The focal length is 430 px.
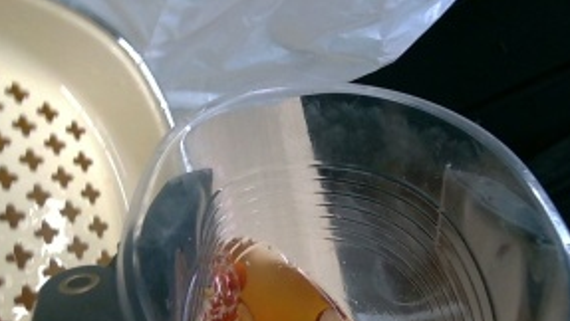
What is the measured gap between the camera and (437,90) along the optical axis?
1.503 metres

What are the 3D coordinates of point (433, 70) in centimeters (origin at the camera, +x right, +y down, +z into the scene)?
(51.9, -31.4, 150.5)

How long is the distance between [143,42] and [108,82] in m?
0.061

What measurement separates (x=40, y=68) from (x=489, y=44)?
1.527 meters

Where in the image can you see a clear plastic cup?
[346,262]

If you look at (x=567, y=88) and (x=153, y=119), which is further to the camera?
(x=567, y=88)

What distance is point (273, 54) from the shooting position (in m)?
0.240

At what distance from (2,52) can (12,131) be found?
0.029 meters

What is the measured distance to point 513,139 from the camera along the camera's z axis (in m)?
1.573

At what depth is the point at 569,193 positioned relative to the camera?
5.557 ft

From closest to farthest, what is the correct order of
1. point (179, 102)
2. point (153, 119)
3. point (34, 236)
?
1. point (34, 236)
2. point (153, 119)
3. point (179, 102)

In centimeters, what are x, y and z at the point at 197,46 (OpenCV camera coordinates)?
(-4.5, -5.8, 22.3)

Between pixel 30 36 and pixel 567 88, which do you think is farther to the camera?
pixel 567 88

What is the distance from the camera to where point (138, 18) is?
210 mm

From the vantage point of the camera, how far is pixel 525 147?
1.617m

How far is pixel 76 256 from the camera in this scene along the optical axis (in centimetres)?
14.2

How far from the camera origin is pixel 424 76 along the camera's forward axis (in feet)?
4.995

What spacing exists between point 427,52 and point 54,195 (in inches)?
60.28
